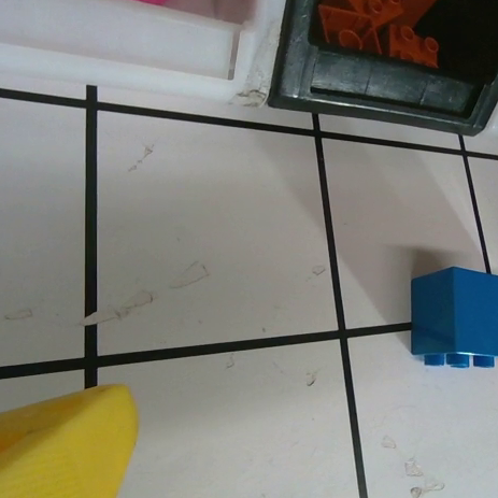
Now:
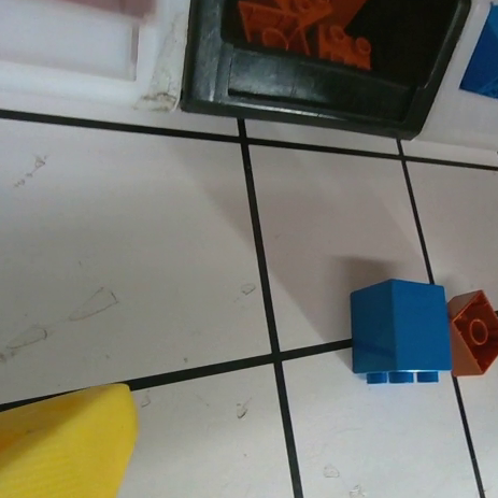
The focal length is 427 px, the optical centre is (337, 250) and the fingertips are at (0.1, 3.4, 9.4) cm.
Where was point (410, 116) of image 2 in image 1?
[475, 113]
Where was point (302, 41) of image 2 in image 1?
[375, 41]
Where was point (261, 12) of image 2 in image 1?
[338, 14]
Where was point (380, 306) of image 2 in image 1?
[440, 292]
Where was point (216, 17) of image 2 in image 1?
[305, 22]
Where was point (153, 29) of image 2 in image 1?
[251, 34]
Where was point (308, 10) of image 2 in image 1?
[380, 11]
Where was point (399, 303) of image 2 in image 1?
[459, 290]
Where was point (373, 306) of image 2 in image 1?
[434, 292]
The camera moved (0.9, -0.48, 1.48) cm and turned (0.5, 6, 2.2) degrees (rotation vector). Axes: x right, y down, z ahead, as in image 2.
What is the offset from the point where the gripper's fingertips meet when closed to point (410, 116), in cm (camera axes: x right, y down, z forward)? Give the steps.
Same point in image 1: (475, 113)
Lens distortion: small
With the camera's turn undone = (475, 113) rotated by (-0.5, -6, -2.2) degrees = (422, 117)
Disparity in x = 422 - 410 = 12 px
Pixels from centre = 422 - 337 = 85 px
Depth = (focal length * move right - pixels from centre * move ahead) / disparity = (427 * 0.9 - 85 * 1.48) / 12 = (384.3 - 125.8) / 12 = 258.5 / 12 = 21.5 cm
Right of the camera = (x - centre x) * depth / focal length = (410 - 337) * 21.5 / 427 = 3.7 cm
Down from the camera = (y - centre y) * depth / focal length = (116 - 250) * 21.5 / 427 = -6.7 cm
Offset = (right, down, depth) - fingertips = (3.7, -6.7, 21.5) - (0.1, 3.4, 9.4) = (3.6, -10.1, 12.1) cm
Between the fingers? no
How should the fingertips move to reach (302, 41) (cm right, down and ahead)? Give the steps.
Same point in image 1: (375, 41)
Lens distortion: small
With the camera's turn undone = (375, 41) rotated by (-0.5, -6, -2.2) degrees = (322, 46)
Disparity in x = 322 - 302 = 20 px
Pixels from centre = 322 - 337 = -15 px
Depth = (focal length * move right - pixels from centre * move ahead) / disparity = (427 * 0.9 - (-15) * 1.48) / 20 = (384.3 - (-22.2)) / 20 = 406.5 / 20 = 20.3 cm
Right of the camera = (x - centre x) * depth / focal length = (302 - 337) * 20.3 / 427 = -1.7 cm
Down from the camera = (y - centre y) * depth / focal length = (41 - 250) * 20.3 / 427 = -9.9 cm
Offset = (right, down, depth) - fingertips = (-1.7, -9.9, 20.3) - (0.1, 3.4, 9.4) = (-1.8, -13.3, 10.9) cm
Between the fingers? no
